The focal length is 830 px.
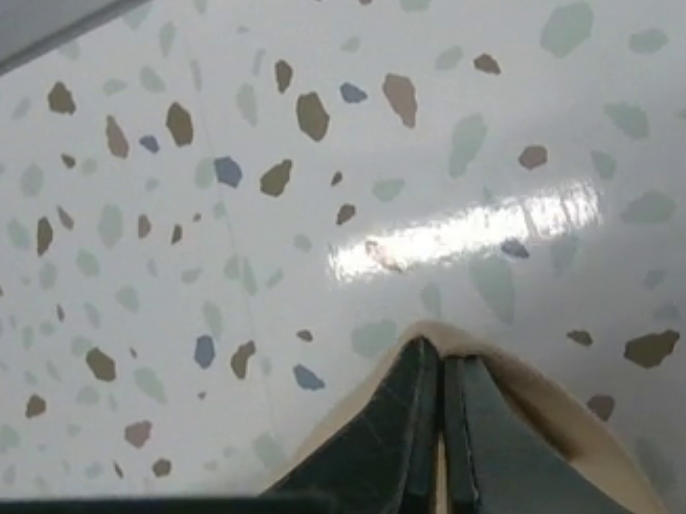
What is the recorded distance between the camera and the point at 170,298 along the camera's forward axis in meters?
0.381

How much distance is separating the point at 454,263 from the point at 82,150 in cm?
19.9

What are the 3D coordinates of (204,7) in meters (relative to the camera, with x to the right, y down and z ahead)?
(-0.056, -0.102, 0.346)

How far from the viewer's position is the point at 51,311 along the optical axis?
1.417 ft

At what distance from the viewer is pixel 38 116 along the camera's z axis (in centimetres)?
41.7

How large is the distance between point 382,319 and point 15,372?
0.237 m

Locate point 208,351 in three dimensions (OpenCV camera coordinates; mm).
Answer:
(-58, 41, 372)

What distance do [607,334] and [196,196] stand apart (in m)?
0.186

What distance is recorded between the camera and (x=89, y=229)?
407 millimetres

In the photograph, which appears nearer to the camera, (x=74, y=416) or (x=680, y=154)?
(x=680, y=154)

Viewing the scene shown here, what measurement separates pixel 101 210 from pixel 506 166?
207mm

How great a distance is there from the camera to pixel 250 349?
1.172 feet

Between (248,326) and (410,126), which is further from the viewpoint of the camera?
(248,326)

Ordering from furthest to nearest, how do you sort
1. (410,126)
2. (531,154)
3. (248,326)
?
(248,326)
(410,126)
(531,154)

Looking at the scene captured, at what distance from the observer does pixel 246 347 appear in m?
0.359

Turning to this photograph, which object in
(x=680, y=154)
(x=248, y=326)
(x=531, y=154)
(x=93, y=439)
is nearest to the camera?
(x=680, y=154)

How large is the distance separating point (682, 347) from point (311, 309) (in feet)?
0.482

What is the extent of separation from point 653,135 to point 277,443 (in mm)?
202

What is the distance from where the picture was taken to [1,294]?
1.491ft

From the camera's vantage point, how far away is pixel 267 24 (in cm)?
32.8

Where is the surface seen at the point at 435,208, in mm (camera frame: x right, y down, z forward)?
(34, -17, 296)

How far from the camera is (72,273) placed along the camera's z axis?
0.419 meters

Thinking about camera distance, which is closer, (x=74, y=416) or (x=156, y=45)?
(x=156, y=45)
